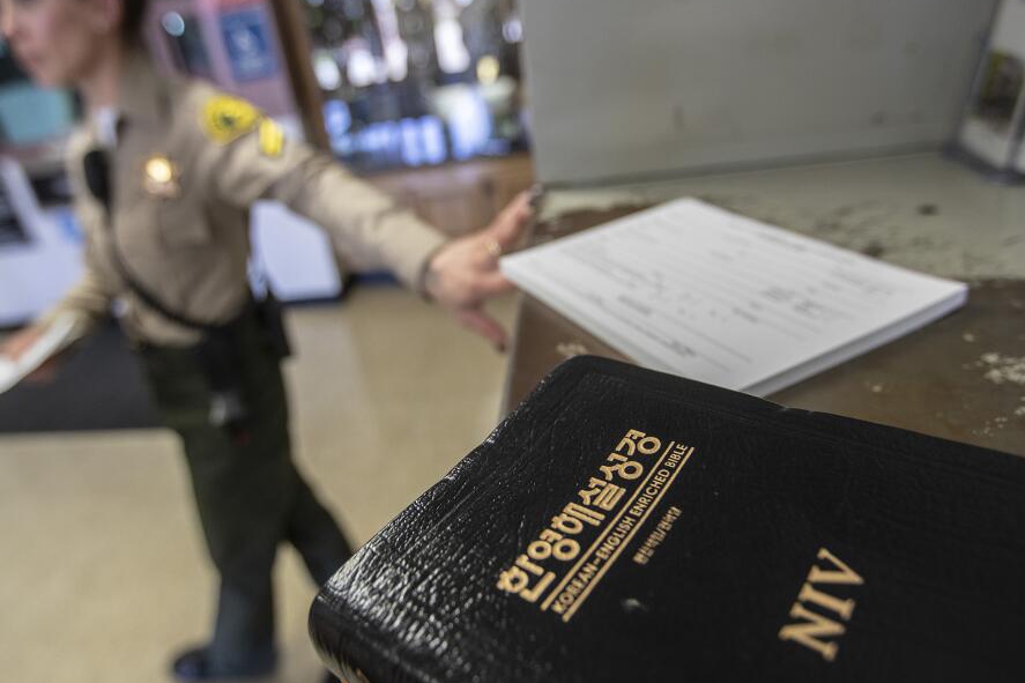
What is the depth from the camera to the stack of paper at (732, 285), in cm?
47.9
